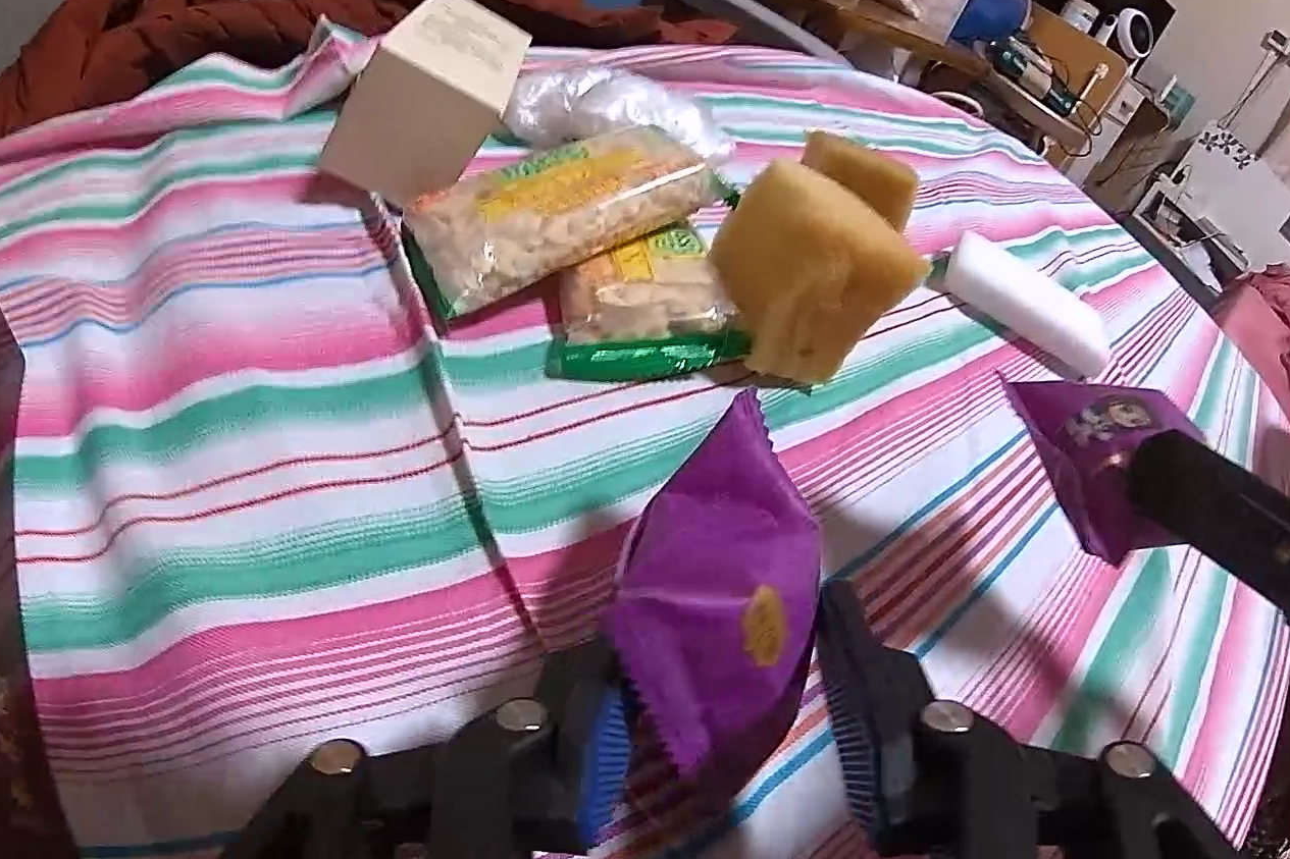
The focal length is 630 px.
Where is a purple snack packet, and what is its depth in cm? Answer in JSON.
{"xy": [708, 621], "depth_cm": 9.4}
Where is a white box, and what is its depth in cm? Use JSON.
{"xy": [436, 83], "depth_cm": 15.6}
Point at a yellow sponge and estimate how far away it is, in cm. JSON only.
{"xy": [810, 267], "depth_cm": 17.1}
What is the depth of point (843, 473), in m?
0.183
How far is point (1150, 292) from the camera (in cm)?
48.7
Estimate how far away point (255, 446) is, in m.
0.117
